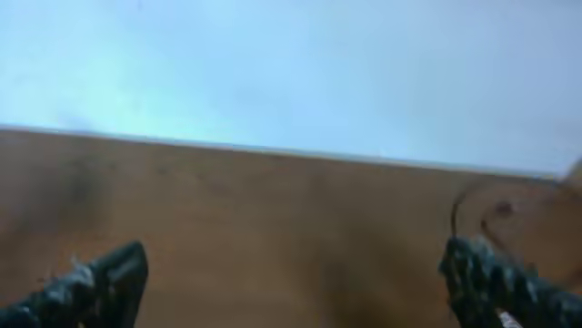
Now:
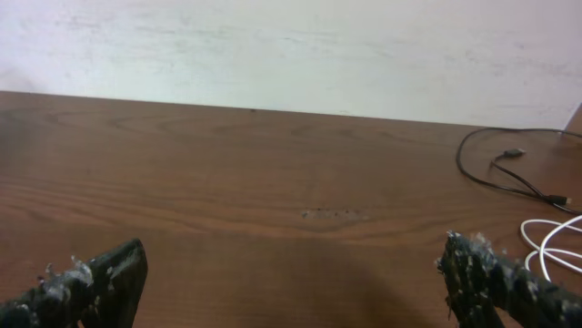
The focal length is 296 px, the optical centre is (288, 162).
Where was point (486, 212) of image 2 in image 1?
hidden
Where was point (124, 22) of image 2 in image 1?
[165, 79]
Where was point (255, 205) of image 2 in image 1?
[280, 262]
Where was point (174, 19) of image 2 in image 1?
[208, 77]
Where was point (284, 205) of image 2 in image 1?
[301, 263]
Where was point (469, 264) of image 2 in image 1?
on the gripper
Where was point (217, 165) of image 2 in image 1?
[249, 218]
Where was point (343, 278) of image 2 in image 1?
out of view
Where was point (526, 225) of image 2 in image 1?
hidden
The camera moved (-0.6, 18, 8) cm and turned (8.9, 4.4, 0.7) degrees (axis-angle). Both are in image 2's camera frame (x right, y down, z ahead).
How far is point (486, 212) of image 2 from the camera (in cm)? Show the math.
Match in image 1: hidden, so can't triangulate
Depth by eye ≈ 37.7 cm
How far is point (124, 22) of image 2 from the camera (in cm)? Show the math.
Match in image 1: (165, 79)
Lens distortion: small
Without the rotation = (165, 79) rotated by (-8.9, -4.4, -0.7) degrees = (141, 127)
Disparity in y = 127 − 22 = 105 px
Pixels from centre = 127 − 162 = -35 px
Depth = (focal length × move down − pixels from centre × move ahead) ÷ disparity = (296 × 18 − (-35) × 8) ÷ 105 = (5328 − (-280)) ÷ 105 = 5608 ÷ 105 = 53.4 cm
